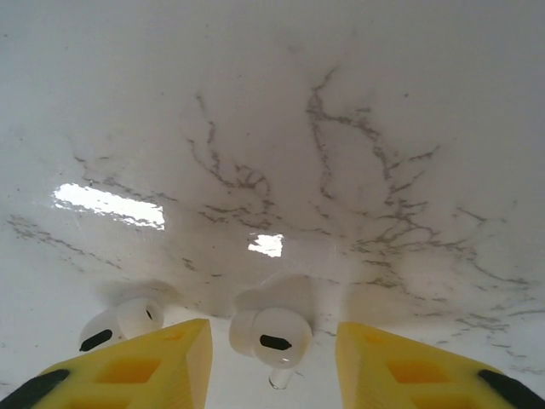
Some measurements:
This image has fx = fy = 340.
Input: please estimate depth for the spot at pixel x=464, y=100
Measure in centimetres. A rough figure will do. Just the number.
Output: 7
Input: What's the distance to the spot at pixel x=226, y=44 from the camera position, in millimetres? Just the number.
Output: 64
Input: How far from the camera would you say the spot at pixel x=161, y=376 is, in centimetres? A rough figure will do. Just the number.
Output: 6
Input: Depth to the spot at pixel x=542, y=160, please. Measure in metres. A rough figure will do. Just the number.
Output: 0.07
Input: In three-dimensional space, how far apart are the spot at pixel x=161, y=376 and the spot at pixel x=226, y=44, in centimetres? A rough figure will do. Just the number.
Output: 6
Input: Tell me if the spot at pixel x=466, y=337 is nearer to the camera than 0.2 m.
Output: Yep
